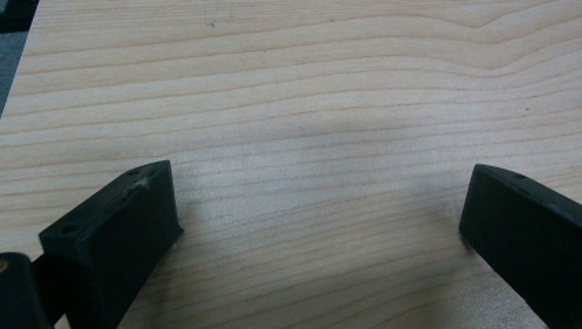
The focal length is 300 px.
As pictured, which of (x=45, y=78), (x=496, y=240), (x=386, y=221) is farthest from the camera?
(x=45, y=78)

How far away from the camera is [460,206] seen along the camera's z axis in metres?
0.107

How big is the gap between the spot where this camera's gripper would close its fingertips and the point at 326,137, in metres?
0.019

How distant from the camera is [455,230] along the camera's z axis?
103mm

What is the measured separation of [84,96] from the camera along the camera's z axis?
0.124 m

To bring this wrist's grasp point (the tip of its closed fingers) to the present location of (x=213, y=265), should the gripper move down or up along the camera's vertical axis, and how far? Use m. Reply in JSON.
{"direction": "down", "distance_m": 0.026}

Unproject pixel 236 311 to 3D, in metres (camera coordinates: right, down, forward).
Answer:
(-0.017, 0.046, 0.093)

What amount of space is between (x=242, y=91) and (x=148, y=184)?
0.065m

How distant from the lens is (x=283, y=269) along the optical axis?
0.322 feet

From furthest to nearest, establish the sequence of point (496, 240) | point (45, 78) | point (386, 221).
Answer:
point (45, 78) → point (386, 221) → point (496, 240)

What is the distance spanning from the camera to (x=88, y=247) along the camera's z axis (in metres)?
0.055

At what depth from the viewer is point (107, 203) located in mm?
63

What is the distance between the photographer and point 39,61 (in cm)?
13.2

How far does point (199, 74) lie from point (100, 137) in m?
0.047

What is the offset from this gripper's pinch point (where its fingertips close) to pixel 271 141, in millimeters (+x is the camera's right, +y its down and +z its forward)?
(-17, -16, 2)

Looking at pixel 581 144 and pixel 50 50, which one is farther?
pixel 50 50

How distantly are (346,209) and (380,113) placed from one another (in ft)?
0.140

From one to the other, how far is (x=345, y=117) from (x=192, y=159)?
0.062 metres

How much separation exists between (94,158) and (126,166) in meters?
0.014

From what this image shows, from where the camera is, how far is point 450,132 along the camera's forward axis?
0.116 metres

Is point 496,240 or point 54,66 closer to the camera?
point 496,240

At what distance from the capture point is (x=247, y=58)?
0.132m

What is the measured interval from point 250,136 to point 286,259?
4.8 cm

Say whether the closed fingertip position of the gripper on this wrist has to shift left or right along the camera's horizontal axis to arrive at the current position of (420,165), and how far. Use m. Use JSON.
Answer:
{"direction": "right", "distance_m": 0.039}

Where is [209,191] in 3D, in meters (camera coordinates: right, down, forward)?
(-0.030, 0.010, 0.108)

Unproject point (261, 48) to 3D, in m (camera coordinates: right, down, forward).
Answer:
(-0.013, -0.053, 0.134)
